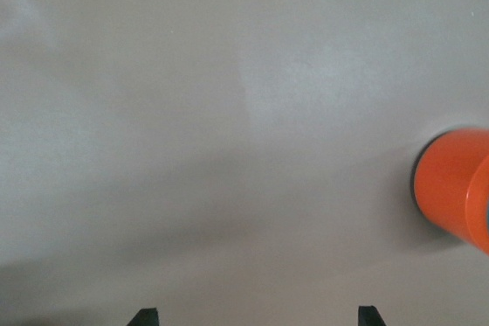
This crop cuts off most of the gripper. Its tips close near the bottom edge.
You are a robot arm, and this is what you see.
tool-frame planar gripper move to the orange can near (485,184) ... right by 262 mm, up by 35 mm
fingertips to the orange cylinder near (460,169) ... 402 mm
forward reach from the gripper tips to the orange can near (485,184) ... 248 mm
